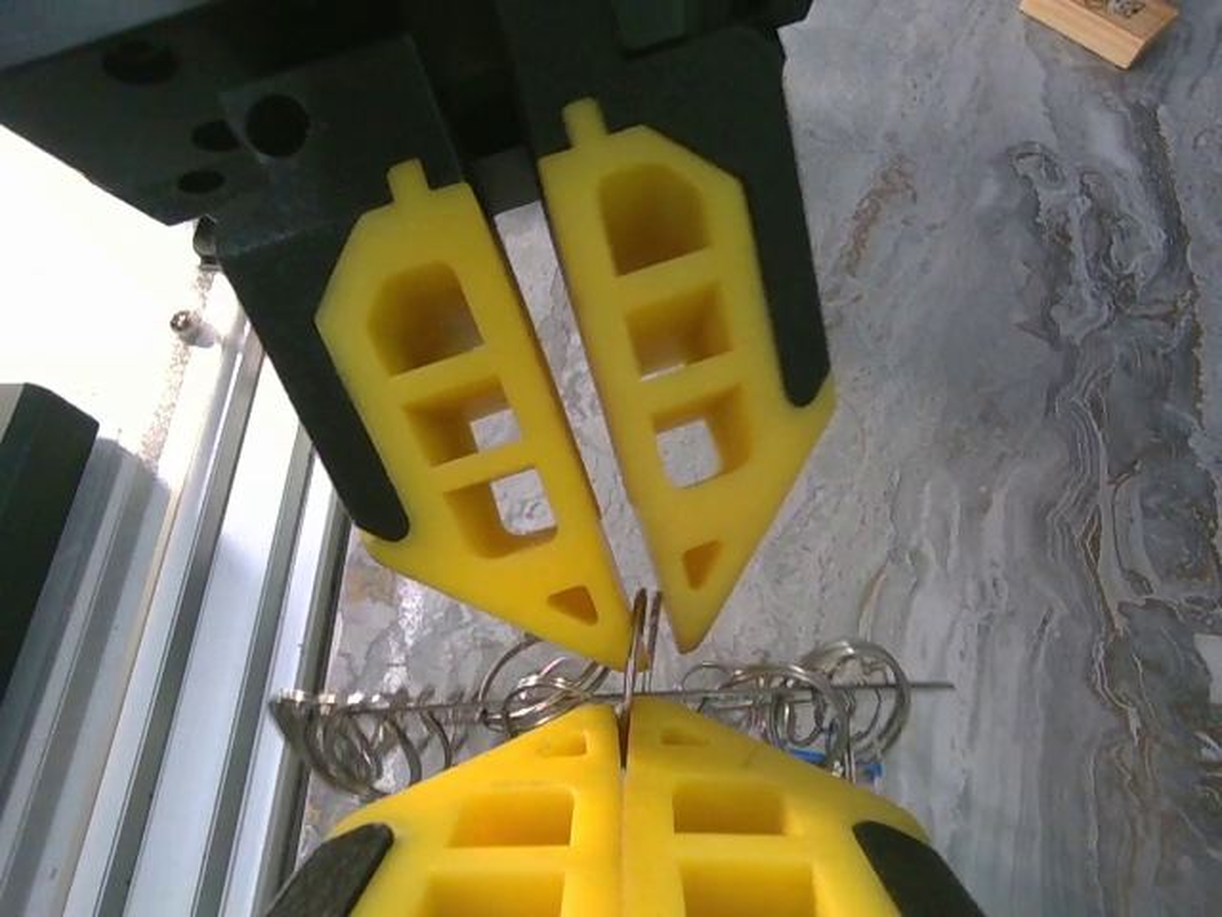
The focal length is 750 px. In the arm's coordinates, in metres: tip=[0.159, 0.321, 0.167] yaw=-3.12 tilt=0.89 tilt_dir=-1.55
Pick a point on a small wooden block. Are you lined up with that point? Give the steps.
Small wooden block: at (1117, 37)
Going straight down, the gripper lands at: (623, 788)
Offset right in the image ≈ 0.231 m
Offset up in the image ≈ 0.308 m
Image right, in the arm's axes = (cos(yaw), sin(yaw)) = (cos(-3.12), sin(-3.12)) = (-1.000, -0.022)
Image up, in the arm's axes = (-sin(yaw), cos(yaw)) = (0.022, -1.000)
Move = offset right · image right + offset up · image up = 0.231 · (-1.000, -0.022) + 0.308 · (0.022, -1.000) = (-0.224, -0.313) m
Target = tip + move = (0.159, 0.321) + (-0.224, -0.313) = (-0.065, 0.008) m
Length of the move = √((-0.224)² + (-0.313)²) = 0.385 m
Lined up (within 0.02 m)? 0.385 ≥ 0.02, so no
